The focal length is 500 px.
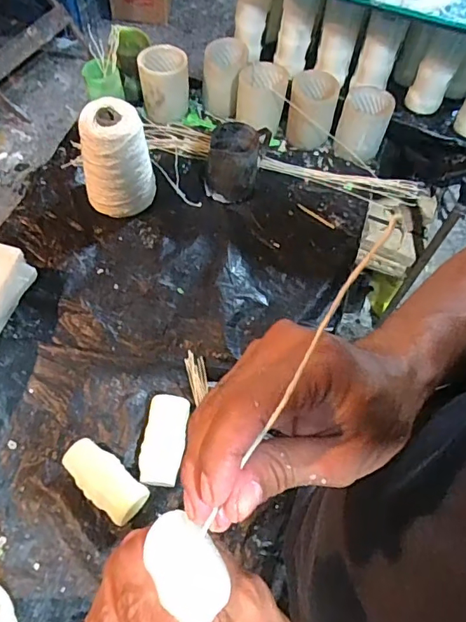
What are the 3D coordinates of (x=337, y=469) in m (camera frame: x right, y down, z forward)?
(0.048, 0.073, 0.231)

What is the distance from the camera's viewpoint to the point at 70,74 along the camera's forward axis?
7.743 feet

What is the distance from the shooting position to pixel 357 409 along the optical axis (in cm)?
22.4

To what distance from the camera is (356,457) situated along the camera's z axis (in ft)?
0.759

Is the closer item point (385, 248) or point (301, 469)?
point (301, 469)

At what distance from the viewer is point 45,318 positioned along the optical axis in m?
0.796

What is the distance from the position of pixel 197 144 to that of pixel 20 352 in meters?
0.520

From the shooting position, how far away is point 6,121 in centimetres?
220.0

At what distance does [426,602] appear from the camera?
25.0 centimetres

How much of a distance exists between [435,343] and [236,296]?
0.533 meters

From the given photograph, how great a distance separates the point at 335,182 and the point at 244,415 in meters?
0.810

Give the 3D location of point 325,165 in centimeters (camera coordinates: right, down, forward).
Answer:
(18.0, -28.4, 95.9)

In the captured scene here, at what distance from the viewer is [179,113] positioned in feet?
3.259

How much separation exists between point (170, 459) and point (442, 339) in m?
0.478

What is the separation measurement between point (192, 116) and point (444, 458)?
90.0cm

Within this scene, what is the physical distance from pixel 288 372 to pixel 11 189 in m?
2.041

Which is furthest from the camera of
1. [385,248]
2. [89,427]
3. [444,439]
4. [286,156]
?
[385,248]

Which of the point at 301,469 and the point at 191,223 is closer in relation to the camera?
the point at 301,469

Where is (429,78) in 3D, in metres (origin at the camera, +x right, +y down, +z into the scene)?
(0.354, -0.420, 0.885)

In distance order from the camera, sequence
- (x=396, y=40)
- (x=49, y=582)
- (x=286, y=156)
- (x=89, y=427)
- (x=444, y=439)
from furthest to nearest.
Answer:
(x=286, y=156) > (x=396, y=40) > (x=89, y=427) > (x=49, y=582) > (x=444, y=439)

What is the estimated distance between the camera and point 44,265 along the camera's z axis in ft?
2.756

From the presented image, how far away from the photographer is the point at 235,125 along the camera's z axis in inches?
34.01

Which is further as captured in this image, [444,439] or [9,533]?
[9,533]
